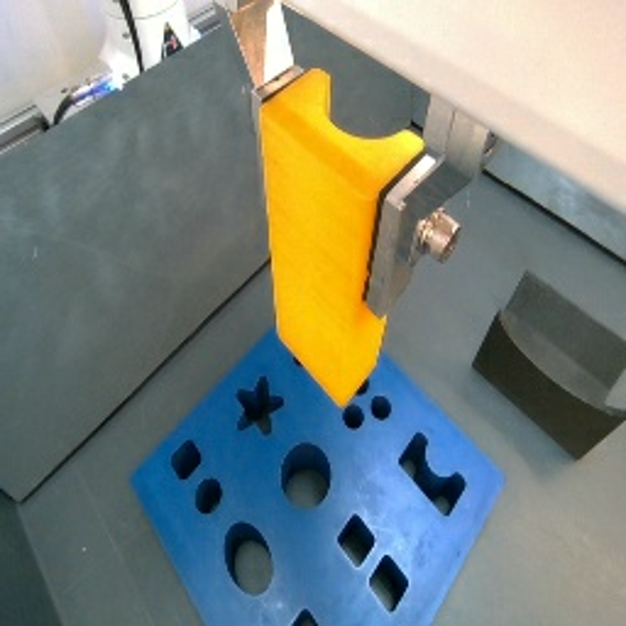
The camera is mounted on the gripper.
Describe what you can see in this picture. A gripper holds a yellow block with a curved notch above a blue board with variously shaped holes, with a dark curved block off to the right on a grey surface.
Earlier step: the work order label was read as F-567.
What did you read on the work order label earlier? F-567
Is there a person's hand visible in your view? No, there isn't.
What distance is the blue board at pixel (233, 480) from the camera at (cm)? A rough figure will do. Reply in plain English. I'd estimate 32 centimetres.
